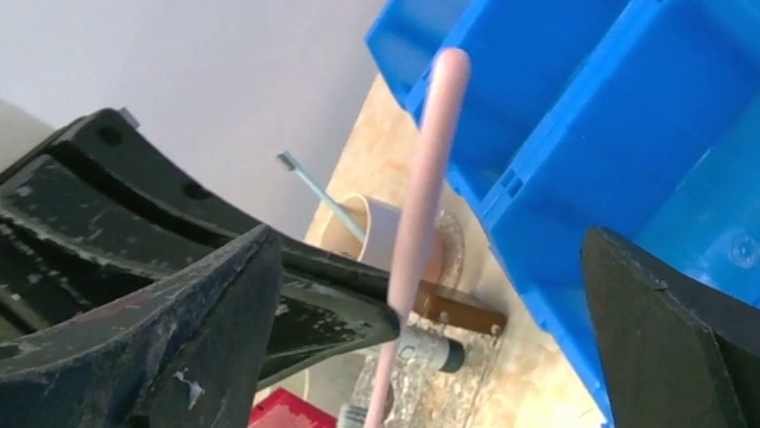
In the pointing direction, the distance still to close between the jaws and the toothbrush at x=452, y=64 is 0.9 inches.
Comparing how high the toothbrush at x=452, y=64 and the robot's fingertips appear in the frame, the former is higher.
